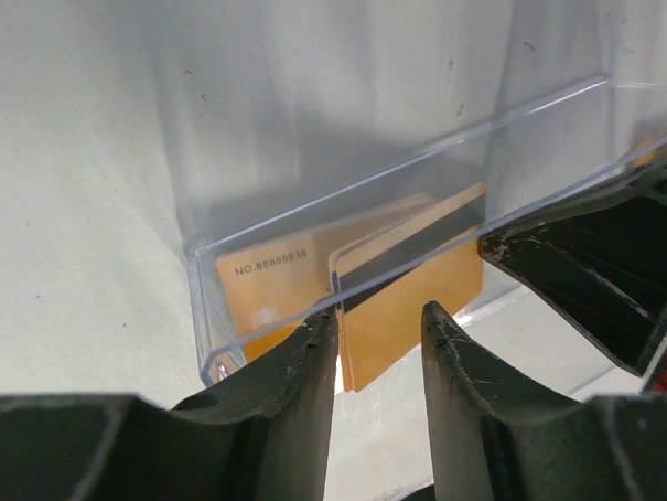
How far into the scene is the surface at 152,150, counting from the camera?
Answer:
Approximately 15.3 centimeters
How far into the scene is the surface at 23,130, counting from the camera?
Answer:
Approximately 14.1 centimeters
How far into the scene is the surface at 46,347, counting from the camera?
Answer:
Approximately 16.8 centimeters
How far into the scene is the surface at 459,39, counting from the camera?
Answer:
Approximately 17.0 centimeters
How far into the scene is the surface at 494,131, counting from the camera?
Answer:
Approximately 19.1 centimeters
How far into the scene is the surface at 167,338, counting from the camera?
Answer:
Approximately 18.1 centimeters
